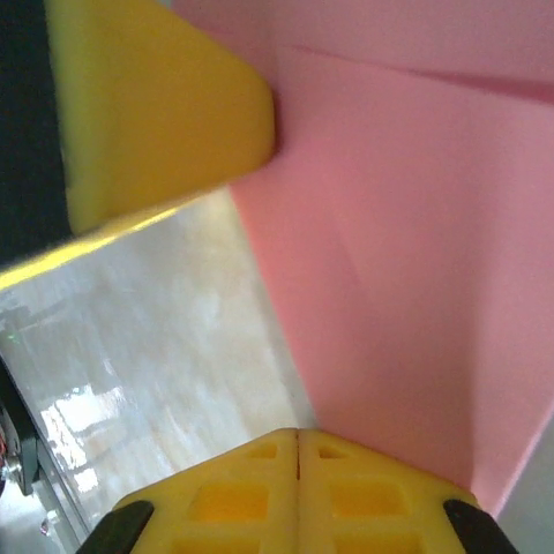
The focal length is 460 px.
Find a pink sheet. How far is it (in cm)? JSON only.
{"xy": [448, 225], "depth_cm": 6.4}
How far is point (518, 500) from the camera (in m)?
0.06
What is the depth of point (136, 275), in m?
0.14
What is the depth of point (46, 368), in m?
0.24
